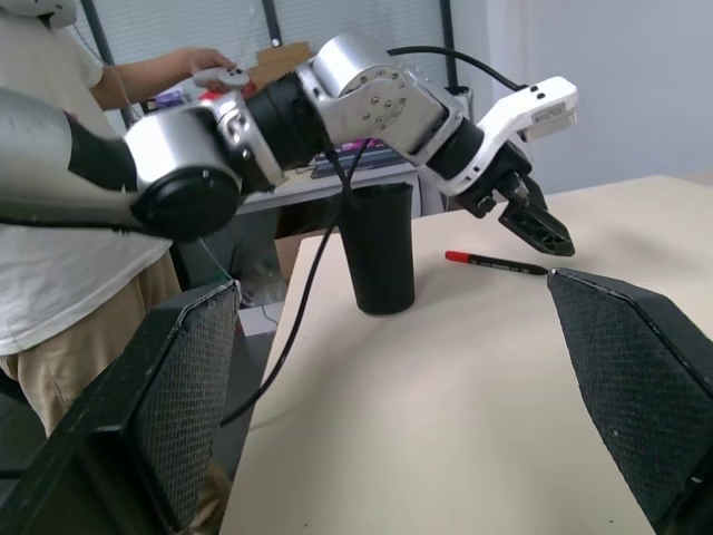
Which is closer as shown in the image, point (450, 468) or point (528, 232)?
point (450, 468)

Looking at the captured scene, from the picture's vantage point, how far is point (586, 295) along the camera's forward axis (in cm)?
8.7

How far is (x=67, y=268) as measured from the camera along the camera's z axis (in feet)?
2.09

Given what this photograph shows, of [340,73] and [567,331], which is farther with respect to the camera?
[340,73]

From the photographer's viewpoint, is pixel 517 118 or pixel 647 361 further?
pixel 517 118

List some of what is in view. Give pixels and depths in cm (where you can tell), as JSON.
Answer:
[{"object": "person", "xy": [80, 279], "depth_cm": 65.2}, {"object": "black cup", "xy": [380, 245]}]

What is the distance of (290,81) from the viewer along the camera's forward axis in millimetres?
309

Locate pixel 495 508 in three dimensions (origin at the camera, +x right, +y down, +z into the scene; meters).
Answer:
(0.076, 0.130, 0.232)

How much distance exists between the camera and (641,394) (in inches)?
2.76

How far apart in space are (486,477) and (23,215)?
0.30 metres

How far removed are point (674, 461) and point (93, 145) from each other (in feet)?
0.97

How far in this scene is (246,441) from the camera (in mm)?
322

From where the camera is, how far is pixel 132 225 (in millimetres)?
289

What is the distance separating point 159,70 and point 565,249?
0.86 m

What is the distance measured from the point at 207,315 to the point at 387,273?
1.192 feet

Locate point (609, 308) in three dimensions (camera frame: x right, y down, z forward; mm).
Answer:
(46, 8, 79)

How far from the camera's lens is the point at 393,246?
0.43 meters

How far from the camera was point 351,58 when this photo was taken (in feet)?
0.97
